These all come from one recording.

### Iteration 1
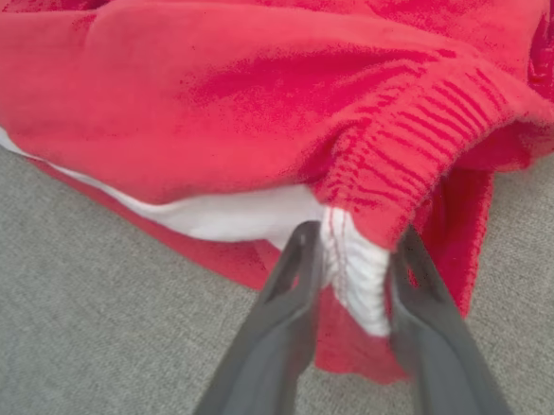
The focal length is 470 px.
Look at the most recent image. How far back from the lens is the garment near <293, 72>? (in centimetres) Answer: 11.8 centimeters

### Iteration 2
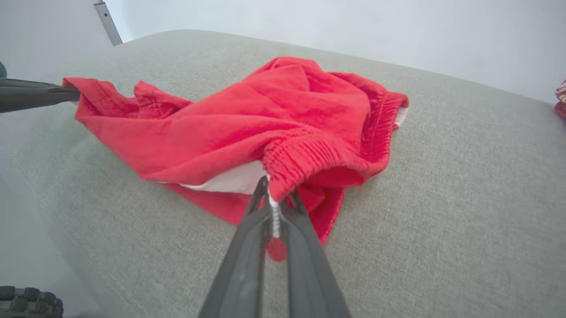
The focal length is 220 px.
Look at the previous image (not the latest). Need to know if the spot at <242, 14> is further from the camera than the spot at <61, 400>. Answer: no
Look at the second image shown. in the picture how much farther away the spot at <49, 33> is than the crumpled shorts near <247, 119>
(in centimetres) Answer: 62.1 centimeters
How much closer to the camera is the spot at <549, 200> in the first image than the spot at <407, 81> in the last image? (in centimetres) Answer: 15.0 centimeters
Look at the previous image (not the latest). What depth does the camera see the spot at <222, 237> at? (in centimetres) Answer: 14.0 centimeters
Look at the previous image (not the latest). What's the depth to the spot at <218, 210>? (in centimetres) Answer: 13.5 centimeters
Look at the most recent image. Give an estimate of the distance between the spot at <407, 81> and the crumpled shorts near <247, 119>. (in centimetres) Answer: 26.7 centimeters
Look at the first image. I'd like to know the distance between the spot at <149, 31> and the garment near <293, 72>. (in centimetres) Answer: 4.7 centimeters
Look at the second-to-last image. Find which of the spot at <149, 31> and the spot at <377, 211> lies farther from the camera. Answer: the spot at <149, 31>
